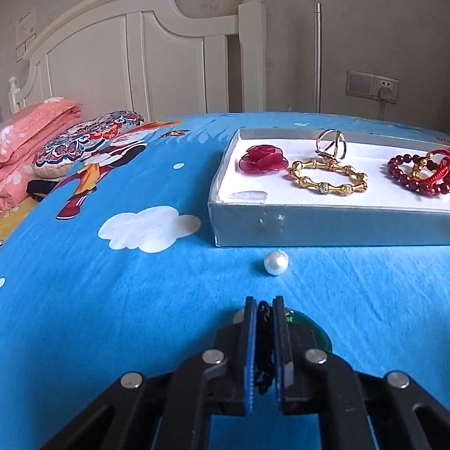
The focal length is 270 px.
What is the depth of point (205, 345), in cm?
11.7
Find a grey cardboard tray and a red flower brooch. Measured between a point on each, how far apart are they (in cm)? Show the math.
Grey cardboard tray: at (243, 223), depth ≈ 15.8 cm
Red flower brooch: at (262, 159), depth ≈ 24.1 cm
Offset in the image plane ≈ 6.7 cm
Depth offset = 24.1 − 15.8 = 8.3 cm
Straight-line distance = √(offset in the image plane² + depth offset²) = √(6.7² + 8.3²) = 10.7 cm
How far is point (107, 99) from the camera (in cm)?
82.7
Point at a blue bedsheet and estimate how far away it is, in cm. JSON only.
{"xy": [80, 311], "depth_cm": 12.7}
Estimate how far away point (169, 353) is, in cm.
11.2
